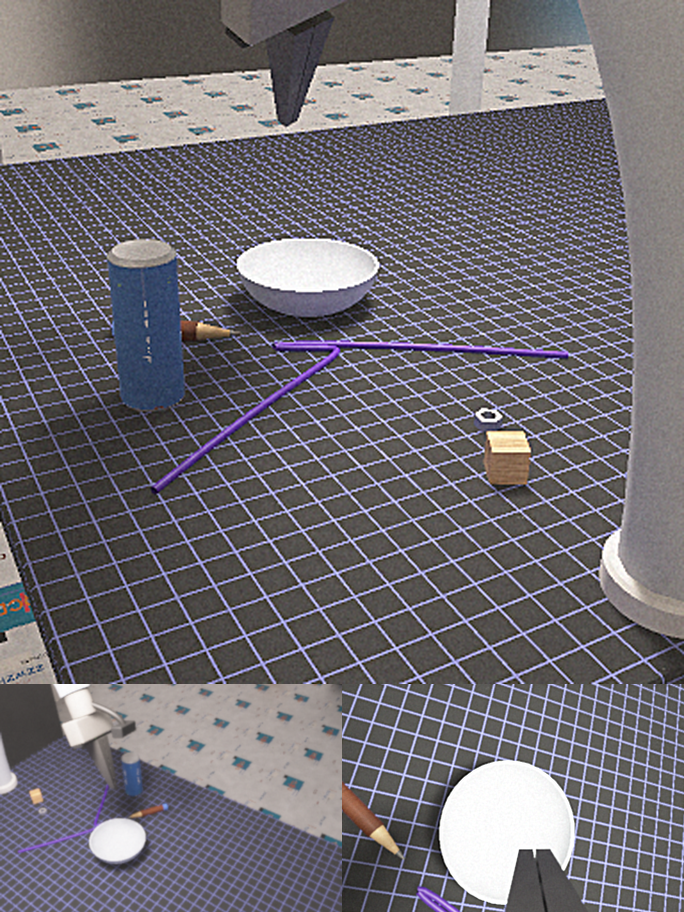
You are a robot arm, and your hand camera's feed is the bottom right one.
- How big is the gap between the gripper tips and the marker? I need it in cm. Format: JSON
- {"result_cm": 21.6}
